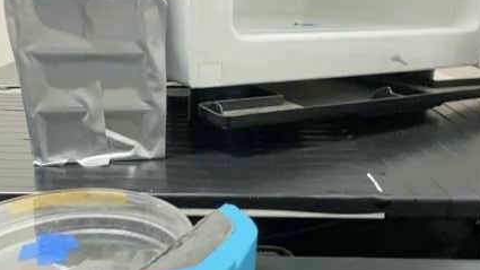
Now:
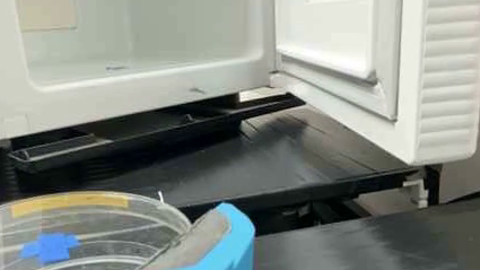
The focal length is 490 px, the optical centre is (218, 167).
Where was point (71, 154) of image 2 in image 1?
[265, 114]
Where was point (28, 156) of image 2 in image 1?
[222, 110]
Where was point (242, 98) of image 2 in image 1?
[436, 77]
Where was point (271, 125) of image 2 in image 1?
[479, 113]
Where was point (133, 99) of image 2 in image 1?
[329, 62]
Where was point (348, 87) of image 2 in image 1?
out of view
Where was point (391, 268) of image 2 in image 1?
out of view
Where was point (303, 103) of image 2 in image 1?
out of view
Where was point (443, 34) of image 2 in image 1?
out of view
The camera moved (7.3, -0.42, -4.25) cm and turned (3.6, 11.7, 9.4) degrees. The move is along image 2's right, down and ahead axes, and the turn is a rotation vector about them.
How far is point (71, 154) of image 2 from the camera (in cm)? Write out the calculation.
Same point in image 1: (265, 114)
Lens distortion: small
Without the rotation = (265, 114) rotated by (-3.6, -11.7, -9.4) degrees = (158, 146)
Shift in x = 158 - 71 = 87 px
Pixels from centre = 158 - 218 = -60 px
Depth = (focal length * move right - pixels from centre * move ahead) / shift = (490 * 7.3 - (-60) * (-4.25)) / 87 = (3577 - 255) / 87 = 3322 / 87 = 38.2 cm
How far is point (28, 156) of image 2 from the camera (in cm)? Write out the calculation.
Same point in image 1: (222, 110)
Lens distortion: small
Without the rotation = (222, 110) rotated by (-3.6, -11.7, -9.4) degrees = (114, 149)
Shift in x = 114 - 28 = 86 px
Pixels from centre = 114 - 218 = -104 px
Depth = (focal length * move right - pixels from centre * move ahead) / shift = (490 * 7.3 - (-104) * (-4.25)) / 86 = (3577 - 442) / 86 = 3135 / 86 = 36.5 cm
